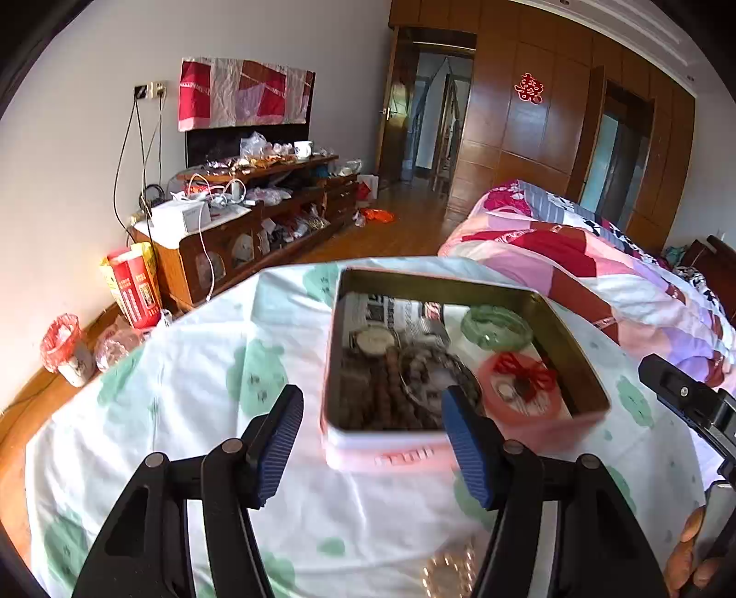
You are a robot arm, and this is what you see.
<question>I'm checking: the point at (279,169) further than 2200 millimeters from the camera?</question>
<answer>no</answer>
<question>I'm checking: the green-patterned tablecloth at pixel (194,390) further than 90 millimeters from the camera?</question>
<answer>yes</answer>
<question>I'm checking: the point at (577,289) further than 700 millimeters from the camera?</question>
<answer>no</answer>
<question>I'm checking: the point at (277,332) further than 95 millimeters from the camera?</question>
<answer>yes</answer>
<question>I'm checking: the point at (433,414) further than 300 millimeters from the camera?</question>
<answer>no</answer>
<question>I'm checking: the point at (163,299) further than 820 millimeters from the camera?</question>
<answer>yes</answer>
